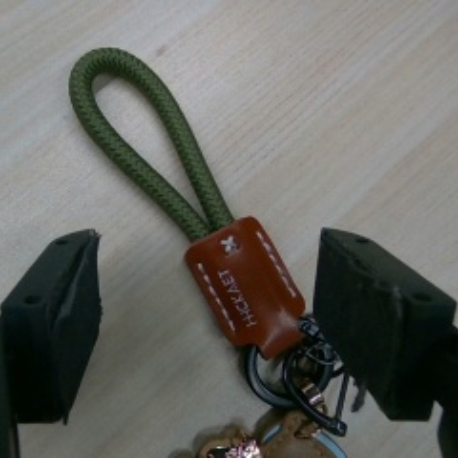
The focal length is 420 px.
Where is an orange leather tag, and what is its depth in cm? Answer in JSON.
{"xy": [252, 294], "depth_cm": 11.7}
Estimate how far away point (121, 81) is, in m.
0.131
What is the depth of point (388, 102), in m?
0.141
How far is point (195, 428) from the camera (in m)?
0.122
